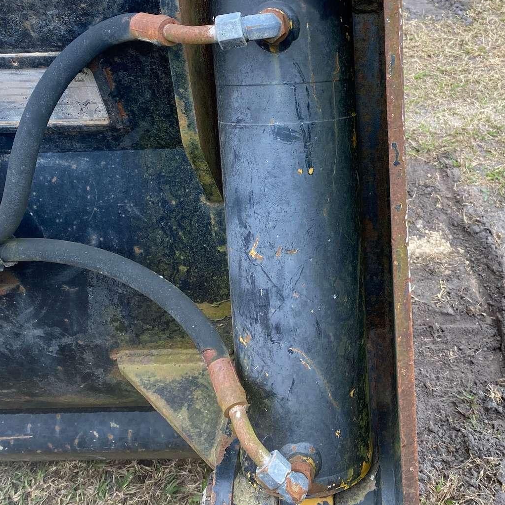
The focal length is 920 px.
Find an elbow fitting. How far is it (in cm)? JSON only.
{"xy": [212, 31], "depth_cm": 75.8}
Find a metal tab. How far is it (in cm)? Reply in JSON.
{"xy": [180, 396], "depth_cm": 97.1}
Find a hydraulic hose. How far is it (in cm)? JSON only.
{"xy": [76, 65], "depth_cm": 82.9}
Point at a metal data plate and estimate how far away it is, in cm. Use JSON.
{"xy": [16, 92], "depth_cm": 91.1}
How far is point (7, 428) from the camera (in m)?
1.06
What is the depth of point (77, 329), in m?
0.99
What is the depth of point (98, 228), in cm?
96.6
